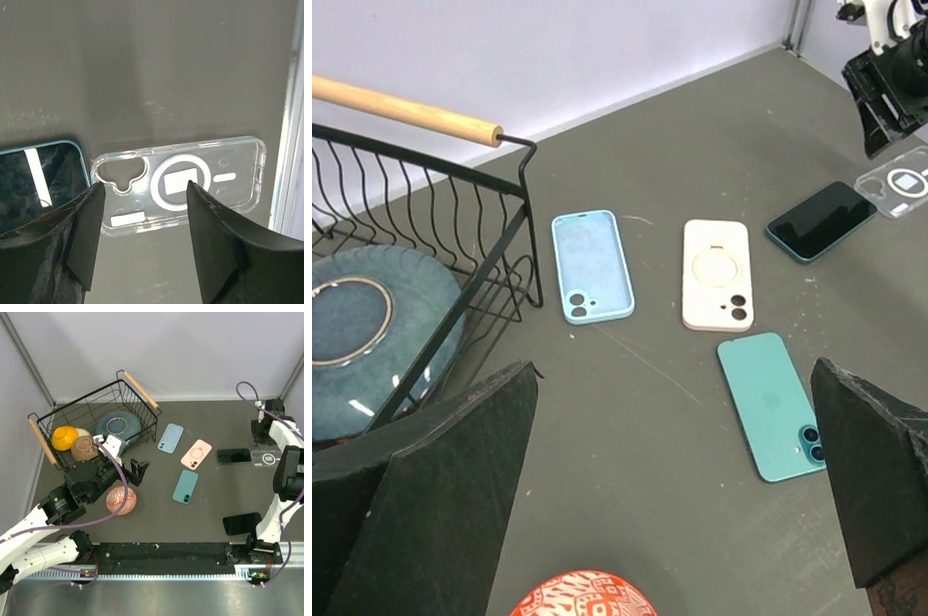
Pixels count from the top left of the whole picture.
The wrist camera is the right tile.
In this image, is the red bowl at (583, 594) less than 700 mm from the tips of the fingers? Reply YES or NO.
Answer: YES
